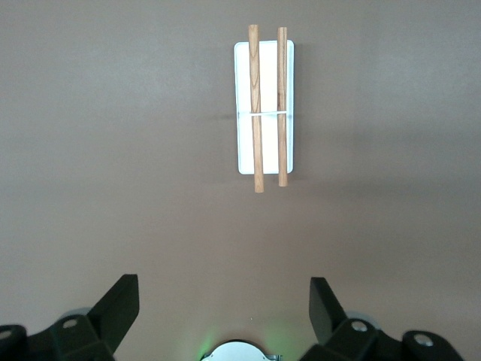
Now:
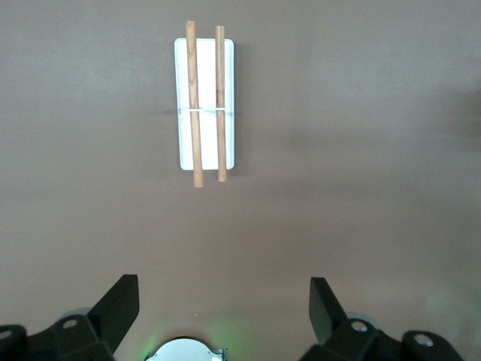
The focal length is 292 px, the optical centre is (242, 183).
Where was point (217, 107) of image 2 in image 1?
[278, 110]
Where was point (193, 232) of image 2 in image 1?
[250, 236]
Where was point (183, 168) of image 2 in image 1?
[241, 172]
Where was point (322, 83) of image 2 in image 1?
[389, 81]
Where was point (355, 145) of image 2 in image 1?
[427, 146]
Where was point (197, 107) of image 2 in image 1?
[259, 111]
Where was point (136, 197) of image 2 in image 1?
[195, 200]
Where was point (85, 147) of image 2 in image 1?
[149, 152]
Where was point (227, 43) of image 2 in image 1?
[288, 45]
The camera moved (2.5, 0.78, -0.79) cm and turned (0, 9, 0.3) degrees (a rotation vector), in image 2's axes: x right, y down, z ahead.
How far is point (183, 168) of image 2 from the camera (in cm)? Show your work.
In image 1: (241, 172)
Lens distortion: small
Without the rotation = (241, 172) rotated by (0, -9, -0.3) degrees = (195, 172)
Disparity in x = 195 - 183 = 12 px
Pixels from centre = 195 - 242 = -47 px
Depth = (focal length × move right - pixels from centre × move ahead) / disparity = (292 × 2.5 - (-47) × (-0.79)) / 12 = (730 - 37.13) / 12 = 692.87 / 12 = 57.7 cm
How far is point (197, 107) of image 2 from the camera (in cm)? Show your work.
In image 1: (259, 111)
Lens distortion: small
Without the rotation = (259, 111) rotated by (0, -9, -0.3) degrees = (213, 111)
Disparity in x = 213 - 197 = 16 px
Pixels from centre = 213 - 242 = -29 px
Depth = (focal length × move right - pixels from centre × move ahead) / disparity = (292 × 2.5 - (-29) × (-0.79)) / 16 = (730 - 22.91) / 16 = 707.09 / 16 = 44.2 cm
